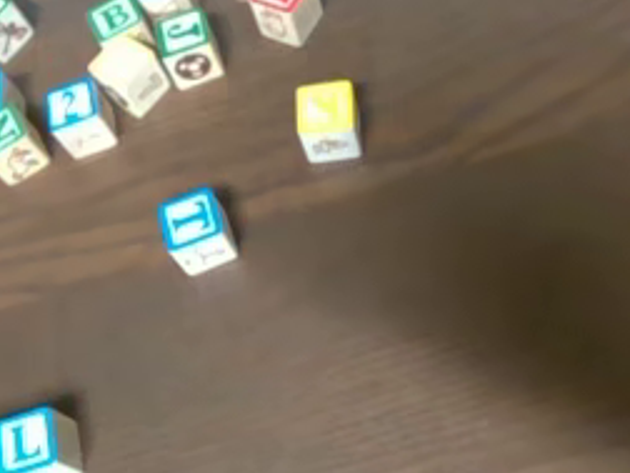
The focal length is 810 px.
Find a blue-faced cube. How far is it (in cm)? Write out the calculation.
Position in the image: (196, 231)
Endpoints: (182, 197), (210, 269)
Apparent span = √((210 - 182)² + (269 - 197)²) = 77 px
Real span ≈ 4.1 cm
Distance from the camera = focal length × real span / apparent span = 810 × 4.1 / 77 = 43.1 cm
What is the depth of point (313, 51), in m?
0.483
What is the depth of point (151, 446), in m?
0.409
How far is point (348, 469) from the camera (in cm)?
38.6
